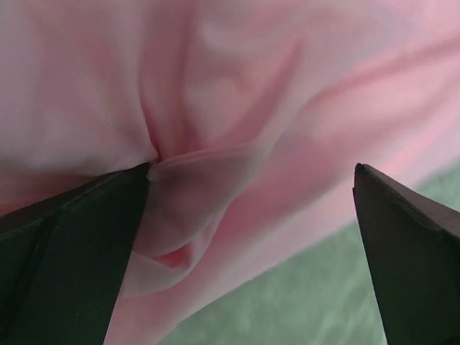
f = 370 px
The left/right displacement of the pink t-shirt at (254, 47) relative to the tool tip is 0.2 cm to the right.
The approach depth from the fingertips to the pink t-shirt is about 5.0 cm.
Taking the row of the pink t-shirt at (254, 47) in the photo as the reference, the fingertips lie below it.
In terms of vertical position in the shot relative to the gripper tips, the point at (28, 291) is further down.
